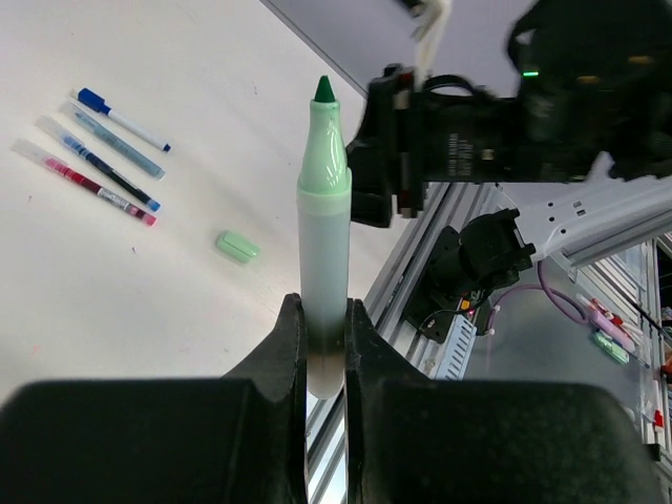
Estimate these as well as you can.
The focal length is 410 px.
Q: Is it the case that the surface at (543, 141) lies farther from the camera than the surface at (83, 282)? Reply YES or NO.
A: NO
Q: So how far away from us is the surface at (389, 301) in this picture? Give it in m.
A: 0.542
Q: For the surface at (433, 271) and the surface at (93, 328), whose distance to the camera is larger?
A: surface at (433, 271)
